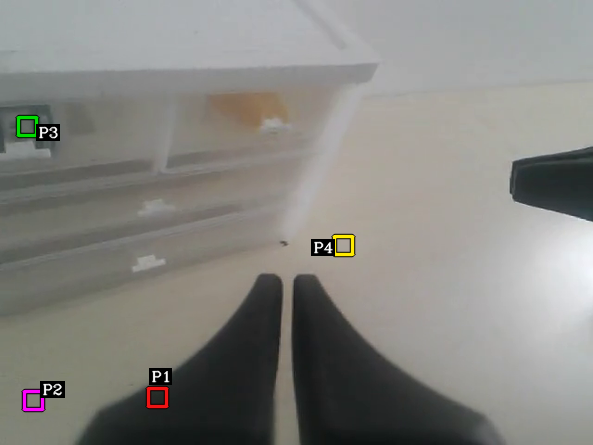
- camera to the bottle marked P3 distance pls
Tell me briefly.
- I'd say 268 mm.
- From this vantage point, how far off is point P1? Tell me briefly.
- Its depth is about 61 mm.
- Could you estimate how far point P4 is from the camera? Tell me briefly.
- Roughly 569 mm from the viewpoint.
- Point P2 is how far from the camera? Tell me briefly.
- That's 351 mm.
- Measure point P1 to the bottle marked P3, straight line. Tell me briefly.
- Looks like 258 mm.
